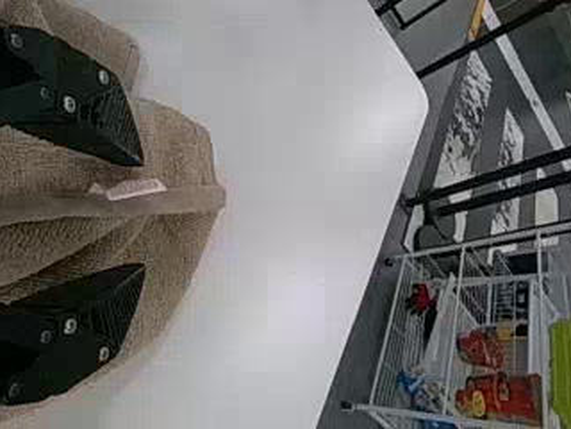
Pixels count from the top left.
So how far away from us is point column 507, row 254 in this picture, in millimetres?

2339

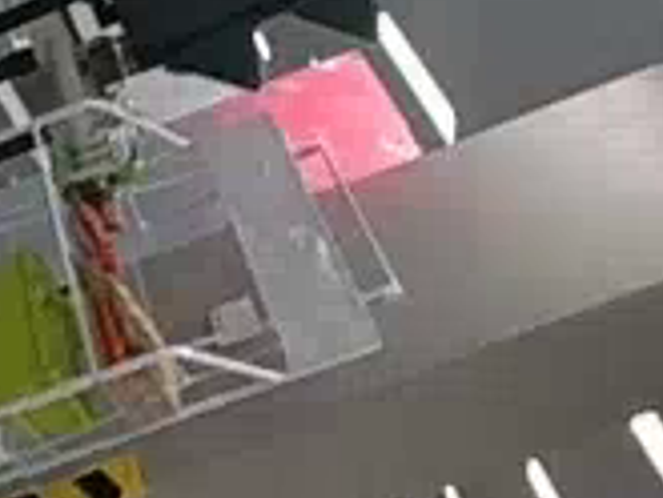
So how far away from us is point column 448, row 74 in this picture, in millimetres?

5185

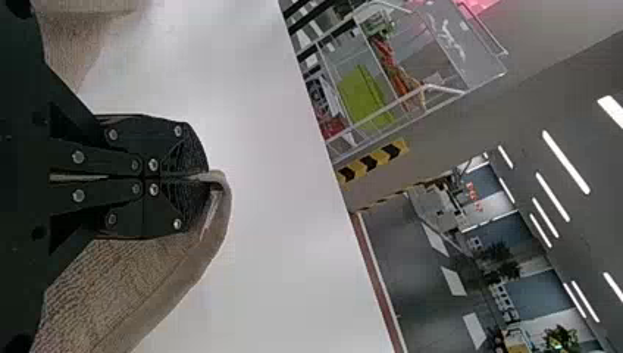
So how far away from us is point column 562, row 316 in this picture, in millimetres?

9615

